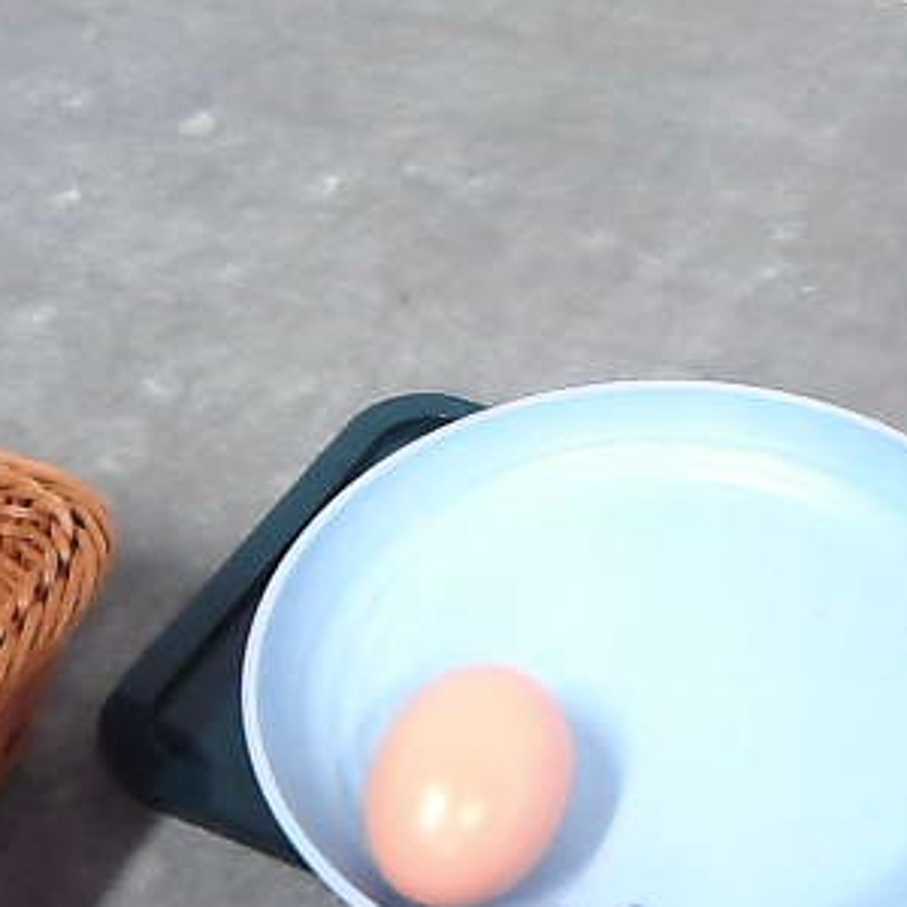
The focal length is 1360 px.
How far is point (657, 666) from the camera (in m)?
0.354
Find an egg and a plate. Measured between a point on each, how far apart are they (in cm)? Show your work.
Egg: at (467, 790), depth ≈ 28.6 cm
Plate: at (802, 642), depth ≈ 35.7 cm
Offset in the image plane ≈ 8.7 cm
Depth offset = 35.7 - 28.6 = 7.1 cm
Straight-line distance = √(offset in the image plane² + depth offset²) = √(8.7² + 7.1²) = 11.2 cm
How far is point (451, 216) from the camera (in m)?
0.525
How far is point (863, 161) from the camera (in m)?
0.542
